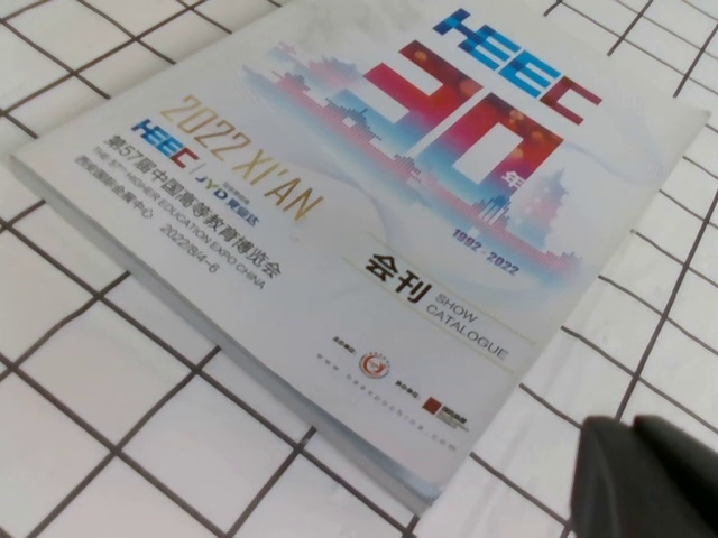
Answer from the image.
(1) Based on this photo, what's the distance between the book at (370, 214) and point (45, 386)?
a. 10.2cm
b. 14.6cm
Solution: b.
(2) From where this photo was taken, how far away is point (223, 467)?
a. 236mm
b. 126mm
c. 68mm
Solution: a.
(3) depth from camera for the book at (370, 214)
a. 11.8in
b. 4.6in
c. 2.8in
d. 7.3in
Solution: a.
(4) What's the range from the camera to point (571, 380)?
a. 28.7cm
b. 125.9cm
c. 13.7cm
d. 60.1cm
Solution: a.
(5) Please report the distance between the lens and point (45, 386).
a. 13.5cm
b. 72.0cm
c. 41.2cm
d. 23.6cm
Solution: d.
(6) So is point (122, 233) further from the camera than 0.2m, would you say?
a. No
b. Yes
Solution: b.
